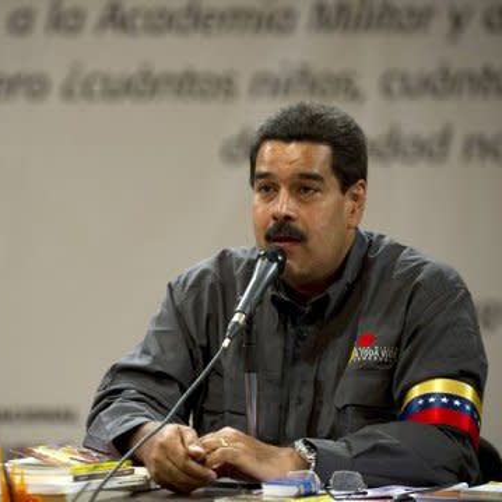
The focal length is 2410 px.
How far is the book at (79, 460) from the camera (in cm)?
448.4
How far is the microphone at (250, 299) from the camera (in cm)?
464.6
